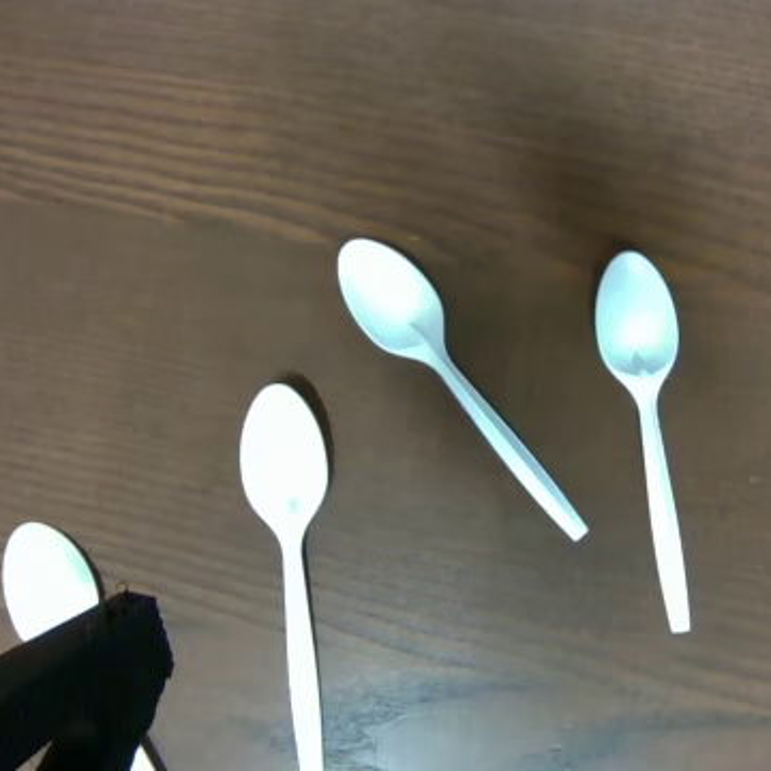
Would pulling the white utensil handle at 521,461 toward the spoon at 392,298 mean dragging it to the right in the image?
no
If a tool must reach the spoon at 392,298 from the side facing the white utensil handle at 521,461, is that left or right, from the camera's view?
right
